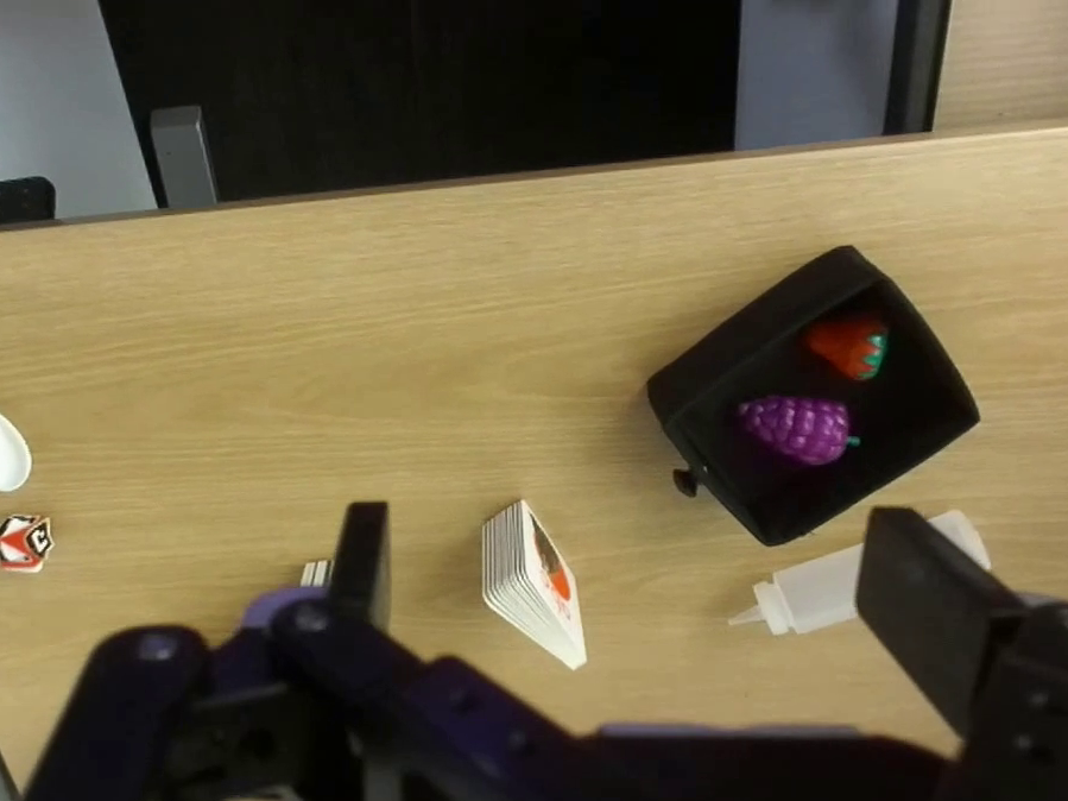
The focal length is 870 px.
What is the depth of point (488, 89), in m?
1.286
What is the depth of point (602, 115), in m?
1.302
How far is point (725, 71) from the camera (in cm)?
126.6
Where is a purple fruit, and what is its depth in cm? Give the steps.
Pixel: (797, 424)
Edge pixels: (795, 458), (801, 398)
Apparent size = sqrt((801 - 795)**2 + (458 - 398)**2) = 60 px
Actual size ~ 4.3 cm
Depth = focal length * actual size / apparent size = 870 * 4.3 / 60 = 62.4 cm
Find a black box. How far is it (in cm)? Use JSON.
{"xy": [845, 288], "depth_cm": 54.3}
